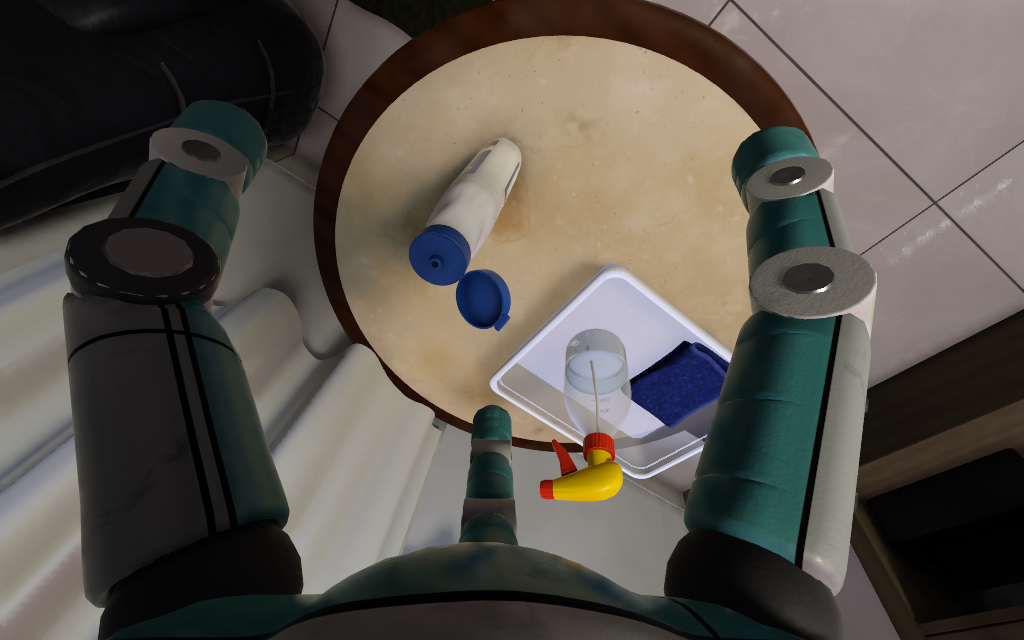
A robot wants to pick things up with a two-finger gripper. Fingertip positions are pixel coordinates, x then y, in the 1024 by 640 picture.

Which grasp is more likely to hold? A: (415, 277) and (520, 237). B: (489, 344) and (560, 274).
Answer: A

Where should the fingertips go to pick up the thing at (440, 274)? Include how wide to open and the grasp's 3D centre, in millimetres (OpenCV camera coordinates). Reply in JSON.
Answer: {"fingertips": [[448, 291], [489, 232]], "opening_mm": 60, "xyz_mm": [-32, -41, 286]}

